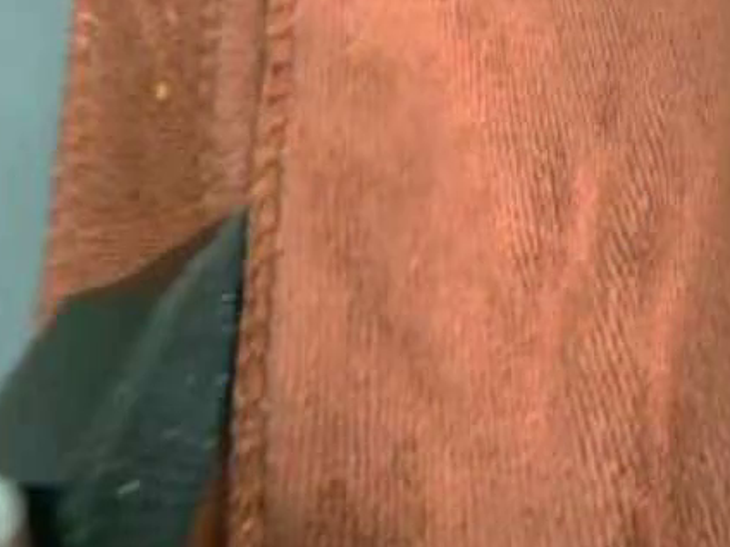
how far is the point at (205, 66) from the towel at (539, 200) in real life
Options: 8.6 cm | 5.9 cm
5.9 cm
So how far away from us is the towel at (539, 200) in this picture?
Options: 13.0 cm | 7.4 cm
13.0 cm
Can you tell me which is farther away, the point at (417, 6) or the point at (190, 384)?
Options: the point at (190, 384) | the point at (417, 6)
the point at (417, 6)
